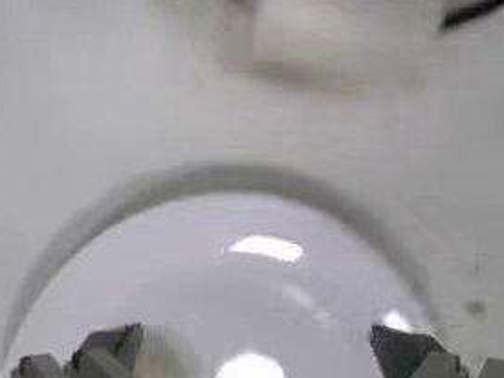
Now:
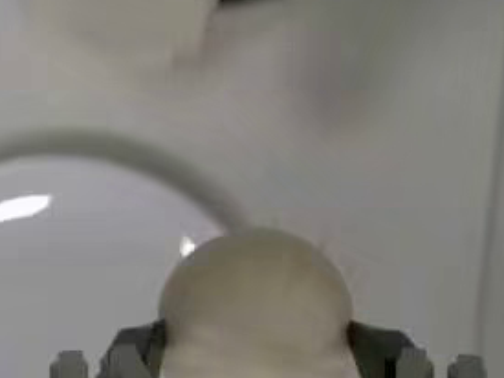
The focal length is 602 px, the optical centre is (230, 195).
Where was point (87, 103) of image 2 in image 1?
[240, 135]
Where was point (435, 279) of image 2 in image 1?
out of view
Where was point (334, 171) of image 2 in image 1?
[492, 192]
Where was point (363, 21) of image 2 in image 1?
out of view
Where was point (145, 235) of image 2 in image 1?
[307, 268]
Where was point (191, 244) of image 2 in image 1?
[354, 276]
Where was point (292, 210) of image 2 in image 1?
[450, 234]
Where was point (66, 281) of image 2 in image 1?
[230, 318]
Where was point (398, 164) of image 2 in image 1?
out of view
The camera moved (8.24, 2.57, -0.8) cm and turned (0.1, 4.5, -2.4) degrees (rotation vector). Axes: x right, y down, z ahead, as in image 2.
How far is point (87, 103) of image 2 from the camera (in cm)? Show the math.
In image 1: (240, 135)
Lens distortion: small
With the camera's turn undone = (240, 135) rotated by (-0.1, -4.5, 2.4) degrees = (195, 135)
Disparity in x = 195 − 87 = 108 px
Pixels from centre = 195 − 230 = -35 px
Depth = (focal length × move right − pixels from centre × move ahead) / disparity = (602 × 8.24 − (-35) × (-0.8)) / 108 = (4960.48 − 28) / 108 = 4932.48 / 108 = 45.7 cm
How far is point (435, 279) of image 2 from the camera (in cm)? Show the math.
In image 1: out of view, so can't triangulate
Depth ≈ 50.2 cm
